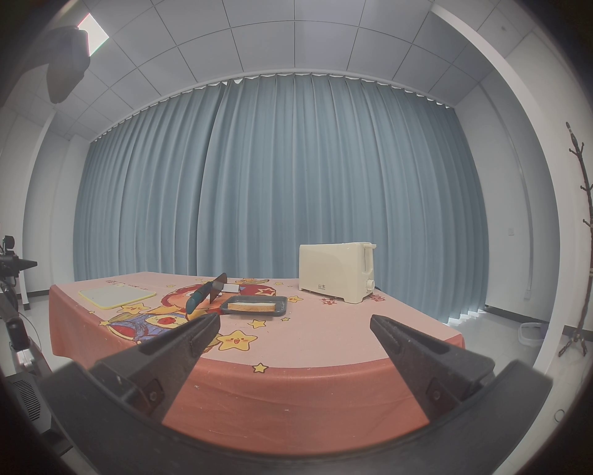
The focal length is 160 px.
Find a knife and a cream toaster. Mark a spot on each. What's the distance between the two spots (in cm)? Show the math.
Knife: at (200, 293), depth ~ 30.1 cm
Cream toaster: at (337, 272), depth ~ 45.1 cm
Gap in the image plane ~ 32.2 cm
Depth gap = 45.1 - 30.1 = 15.0 cm
Distance = sqrt(gap in the image plane**2 + depth gap**2) = sqrt(32.2**2 + 15.0**2) = 35.5 cm
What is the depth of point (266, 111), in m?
1.30
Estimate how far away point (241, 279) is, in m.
0.69
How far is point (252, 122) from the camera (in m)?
1.27
